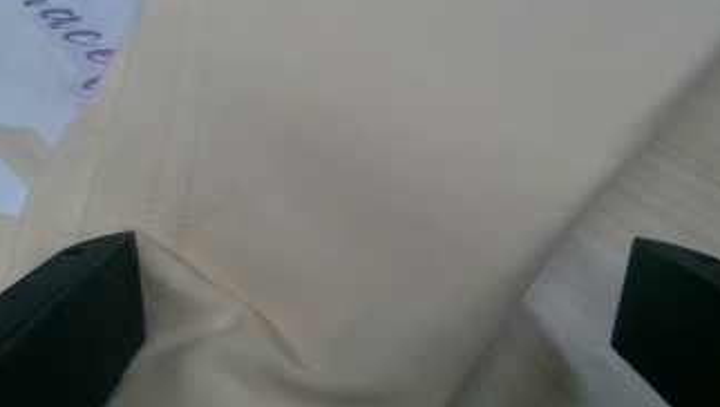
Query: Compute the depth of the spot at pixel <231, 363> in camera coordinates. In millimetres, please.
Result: Approx. 77mm.
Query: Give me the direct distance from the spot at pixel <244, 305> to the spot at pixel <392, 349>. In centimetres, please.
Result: Approx. 2.6cm.
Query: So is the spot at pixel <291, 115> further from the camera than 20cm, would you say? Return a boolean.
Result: False
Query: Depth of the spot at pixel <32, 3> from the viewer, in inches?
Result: Approx. 4.8in.
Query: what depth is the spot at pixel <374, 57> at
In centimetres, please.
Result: Approx. 10.8cm.
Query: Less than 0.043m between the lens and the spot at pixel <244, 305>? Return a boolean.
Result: False
